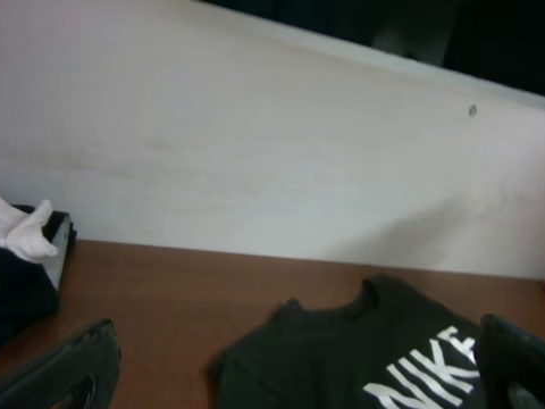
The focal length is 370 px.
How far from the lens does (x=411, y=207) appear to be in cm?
70.1

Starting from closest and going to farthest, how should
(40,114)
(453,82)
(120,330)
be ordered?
1. (120,330)
2. (40,114)
3. (453,82)

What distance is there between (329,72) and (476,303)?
19.54 inches

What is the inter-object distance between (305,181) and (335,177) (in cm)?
5.4

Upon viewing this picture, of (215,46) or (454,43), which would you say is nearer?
(215,46)

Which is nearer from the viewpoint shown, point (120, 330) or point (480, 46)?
point (120, 330)

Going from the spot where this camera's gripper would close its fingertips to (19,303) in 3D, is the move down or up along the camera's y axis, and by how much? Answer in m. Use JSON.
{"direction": "down", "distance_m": 0.064}

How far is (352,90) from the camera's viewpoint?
0.606 metres

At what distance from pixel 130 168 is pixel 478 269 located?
73.4 cm

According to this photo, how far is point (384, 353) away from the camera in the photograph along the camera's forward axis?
46.7cm

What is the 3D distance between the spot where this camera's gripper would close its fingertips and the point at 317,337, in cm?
40.7

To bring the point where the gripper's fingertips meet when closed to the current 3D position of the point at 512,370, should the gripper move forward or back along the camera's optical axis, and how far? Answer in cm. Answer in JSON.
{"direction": "back", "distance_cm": 2.0}

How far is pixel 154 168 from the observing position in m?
0.597

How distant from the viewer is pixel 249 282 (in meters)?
0.583

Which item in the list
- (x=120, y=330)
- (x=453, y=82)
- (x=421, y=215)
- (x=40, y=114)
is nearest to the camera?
(x=120, y=330)

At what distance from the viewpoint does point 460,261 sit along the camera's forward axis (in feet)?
2.514

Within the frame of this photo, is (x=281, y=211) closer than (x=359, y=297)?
No

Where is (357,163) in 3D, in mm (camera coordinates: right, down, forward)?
(152, -74, 650)

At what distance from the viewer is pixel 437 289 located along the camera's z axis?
2.254ft

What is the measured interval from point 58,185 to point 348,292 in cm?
48.3

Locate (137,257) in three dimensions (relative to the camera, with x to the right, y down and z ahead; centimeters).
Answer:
(-20.8, 8.3, 59.1)

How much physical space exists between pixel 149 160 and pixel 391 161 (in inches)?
16.31

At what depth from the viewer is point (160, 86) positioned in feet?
1.830

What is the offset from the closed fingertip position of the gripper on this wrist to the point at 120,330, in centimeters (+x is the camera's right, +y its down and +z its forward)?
(-17.9, 10.9, 33.8)

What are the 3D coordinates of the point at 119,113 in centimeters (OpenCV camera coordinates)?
(-22.4, -13.5, 56.1)

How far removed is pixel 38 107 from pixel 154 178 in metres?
0.183

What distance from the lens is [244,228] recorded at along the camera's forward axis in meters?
0.657
